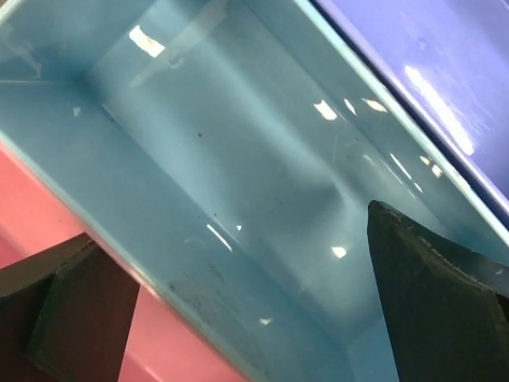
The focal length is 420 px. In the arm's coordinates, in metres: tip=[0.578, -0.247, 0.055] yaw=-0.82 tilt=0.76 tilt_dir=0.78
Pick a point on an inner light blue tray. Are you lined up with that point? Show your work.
Inner light blue tray: at (158, 72)
Spot straight below the gripper: (258, 201)
Gap right in the picture: about -0.037 m
Gap up in the picture: about 0.051 m
Picture right, in the arm's axes = (cos(yaw), sin(yaw)) = (cos(-0.82), sin(-0.82)) = (0.682, -0.731)
Picture up, in the arm's axes = (-sin(yaw), cos(yaw)) = (0.731, 0.682)
Move = gap right * picture right + gap up * picture up = -0.037 * (0.682, -0.731) + 0.051 * (0.731, 0.682) = (0.012, 0.062) m
Target = tip + move = (0.578, -0.247) + (0.012, 0.062) = (0.590, -0.185) m
Distance to move = sqrt(0.012^2 + 0.062^2) = 0.063 m
Lined up (within 0.02 m)? 0.063 >= 0.02, so no
